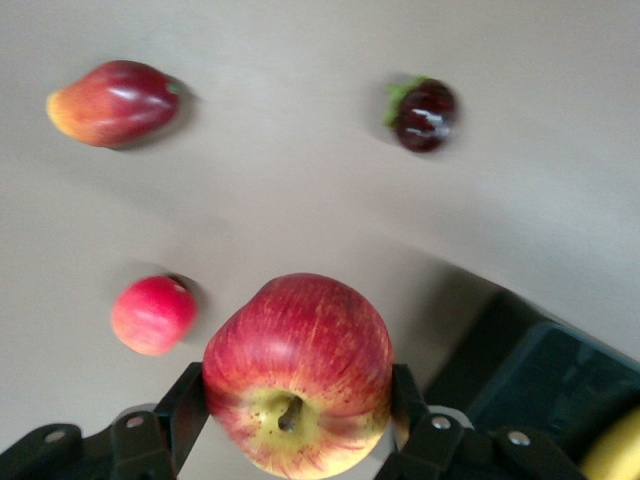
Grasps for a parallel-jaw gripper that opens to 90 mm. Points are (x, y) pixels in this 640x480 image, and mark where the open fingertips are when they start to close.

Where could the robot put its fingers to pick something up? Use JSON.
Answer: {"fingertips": [[97, 61], [143, 151]]}

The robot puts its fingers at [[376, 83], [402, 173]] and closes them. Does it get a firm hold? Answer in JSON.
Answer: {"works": false, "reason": "slips"}

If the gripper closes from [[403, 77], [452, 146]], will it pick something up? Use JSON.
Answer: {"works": true}

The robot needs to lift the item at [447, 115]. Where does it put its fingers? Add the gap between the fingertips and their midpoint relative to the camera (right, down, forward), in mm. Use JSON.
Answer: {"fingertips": [[407, 71], [434, 162]], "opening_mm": 83, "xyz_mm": [88, -113, 345]}

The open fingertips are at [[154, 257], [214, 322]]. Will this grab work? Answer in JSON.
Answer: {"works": false, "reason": "slips"}

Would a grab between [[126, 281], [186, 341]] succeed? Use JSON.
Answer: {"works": true}

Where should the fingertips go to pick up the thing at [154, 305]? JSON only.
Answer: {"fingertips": [[126, 279], [187, 342]]}

